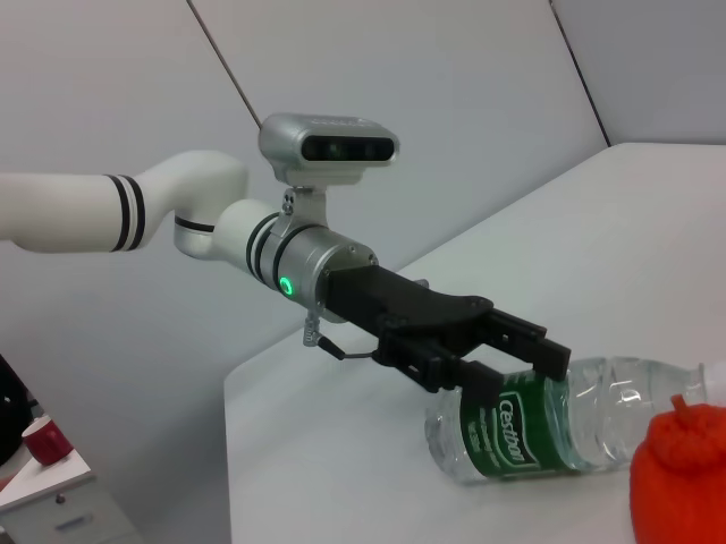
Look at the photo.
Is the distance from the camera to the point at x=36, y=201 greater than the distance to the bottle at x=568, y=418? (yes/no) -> yes
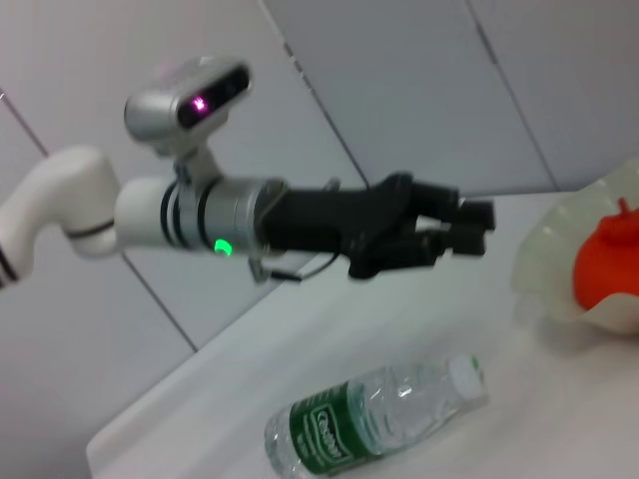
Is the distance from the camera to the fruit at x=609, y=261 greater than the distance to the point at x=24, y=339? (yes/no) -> no
